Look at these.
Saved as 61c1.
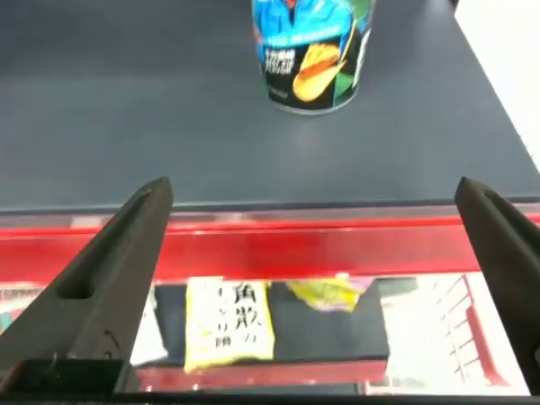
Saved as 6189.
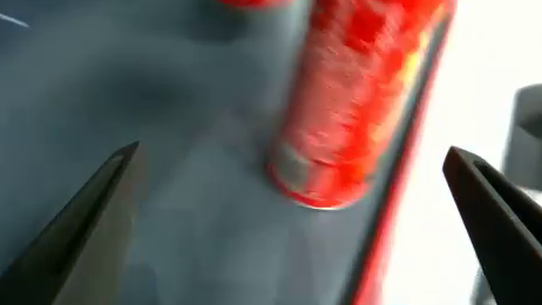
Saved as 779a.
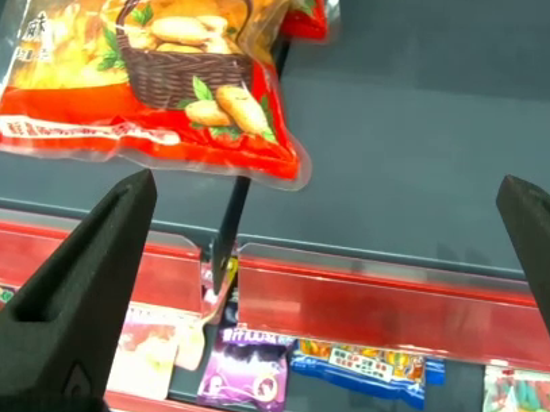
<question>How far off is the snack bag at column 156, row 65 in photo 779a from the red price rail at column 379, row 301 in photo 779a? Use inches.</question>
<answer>About 5.9 inches.</answer>
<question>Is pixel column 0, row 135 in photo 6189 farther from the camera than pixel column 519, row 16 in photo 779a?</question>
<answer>No.</answer>
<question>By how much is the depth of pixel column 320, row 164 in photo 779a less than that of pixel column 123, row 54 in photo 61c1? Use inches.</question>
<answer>2.3 inches.</answer>
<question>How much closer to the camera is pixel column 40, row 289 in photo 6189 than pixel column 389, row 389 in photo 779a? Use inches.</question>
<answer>17.2 inches.</answer>
